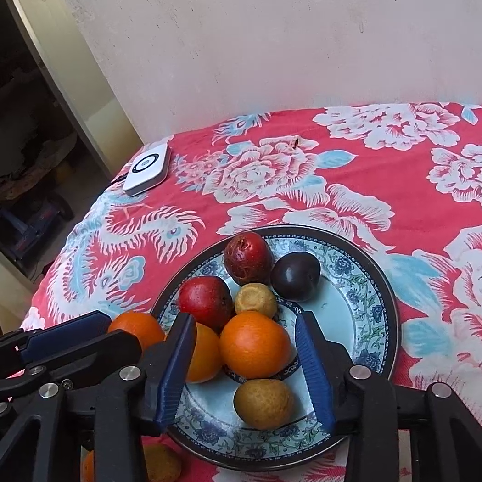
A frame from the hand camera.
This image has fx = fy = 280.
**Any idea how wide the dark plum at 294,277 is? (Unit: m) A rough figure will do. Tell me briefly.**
The span of the dark plum at 294,277 from edge to edge is 0.03 metres.

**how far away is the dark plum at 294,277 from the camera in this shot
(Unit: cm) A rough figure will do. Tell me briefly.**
Looking through the camera, the dark plum at 294,277 is about 15 centimetres away.

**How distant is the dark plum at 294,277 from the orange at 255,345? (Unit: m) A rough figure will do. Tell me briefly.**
The orange at 255,345 and the dark plum at 294,277 are 0.05 metres apart.

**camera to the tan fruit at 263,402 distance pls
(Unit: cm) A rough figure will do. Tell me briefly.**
The tan fruit at 263,402 appears at a camera distance of 11 centimetres.

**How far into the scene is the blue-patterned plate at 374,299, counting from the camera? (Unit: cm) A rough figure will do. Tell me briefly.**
The range from the camera to the blue-patterned plate at 374,299 is 14 centimetres.

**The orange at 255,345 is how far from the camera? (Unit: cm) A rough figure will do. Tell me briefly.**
The orange at 255,345 sits 12 centimetres from the camera.

